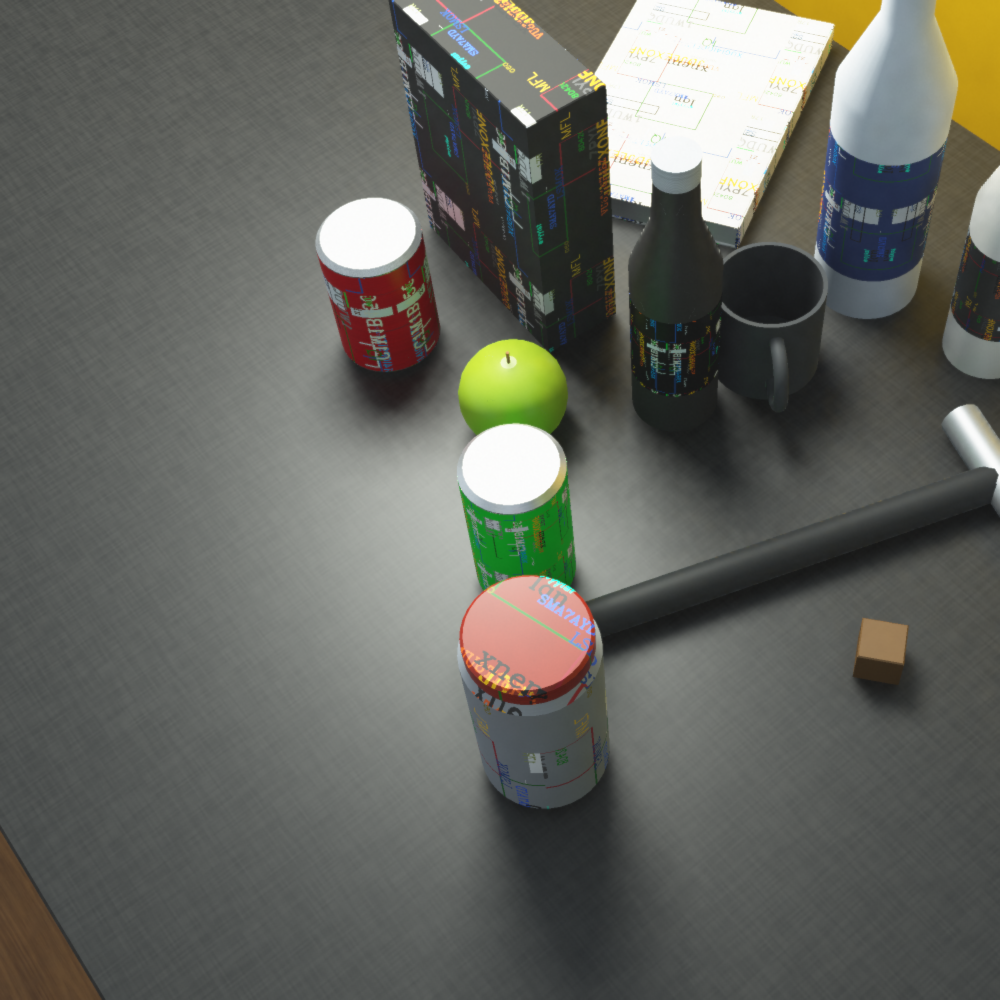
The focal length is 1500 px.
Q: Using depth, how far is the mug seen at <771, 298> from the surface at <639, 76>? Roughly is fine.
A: That's roughly 26 centimeters.
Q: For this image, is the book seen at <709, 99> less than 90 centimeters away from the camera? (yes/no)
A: No
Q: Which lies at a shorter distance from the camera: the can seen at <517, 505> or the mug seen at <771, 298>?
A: The can.
